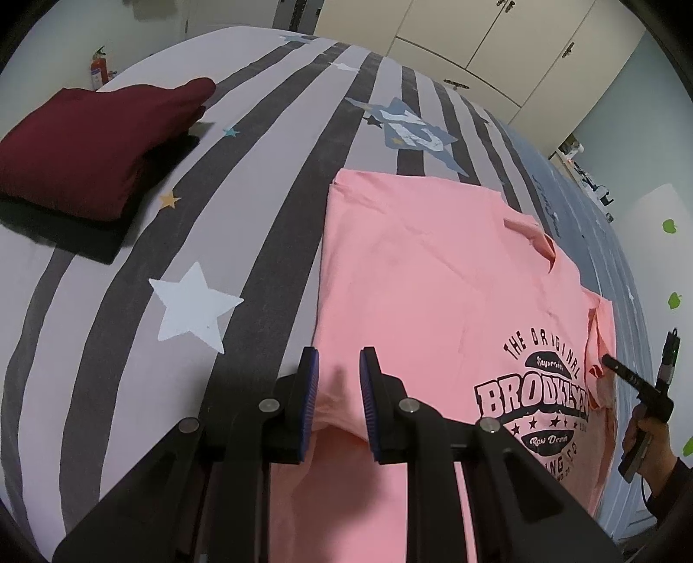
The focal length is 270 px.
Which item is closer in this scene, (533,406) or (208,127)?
(533,406)

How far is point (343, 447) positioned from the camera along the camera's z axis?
140 millimetres

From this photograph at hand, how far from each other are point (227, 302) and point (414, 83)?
668 millimetres

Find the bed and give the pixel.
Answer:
[108, 346]

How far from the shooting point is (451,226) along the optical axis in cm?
25.6

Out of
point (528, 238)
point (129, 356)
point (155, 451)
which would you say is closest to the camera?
point (155, 451)

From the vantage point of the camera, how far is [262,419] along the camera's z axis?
0.225ft

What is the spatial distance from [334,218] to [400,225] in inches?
2.43

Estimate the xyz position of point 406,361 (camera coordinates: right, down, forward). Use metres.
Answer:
(0.048, 0.057, 0.180)

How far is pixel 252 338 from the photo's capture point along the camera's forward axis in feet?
0.522

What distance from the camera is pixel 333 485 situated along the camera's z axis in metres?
0.127

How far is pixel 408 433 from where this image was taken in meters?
0.068

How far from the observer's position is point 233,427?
64 millimetres

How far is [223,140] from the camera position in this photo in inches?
9.18

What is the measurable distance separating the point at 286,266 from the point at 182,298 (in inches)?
3.06

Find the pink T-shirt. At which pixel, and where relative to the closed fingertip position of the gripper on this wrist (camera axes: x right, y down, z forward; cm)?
[433,277], offset (8.1, -3.8, 8.9)

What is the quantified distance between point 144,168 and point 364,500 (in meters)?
0.297

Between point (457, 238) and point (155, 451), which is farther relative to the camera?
point (457, 238)

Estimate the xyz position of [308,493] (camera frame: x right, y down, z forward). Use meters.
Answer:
(-0.019, 0.127, 0.121)
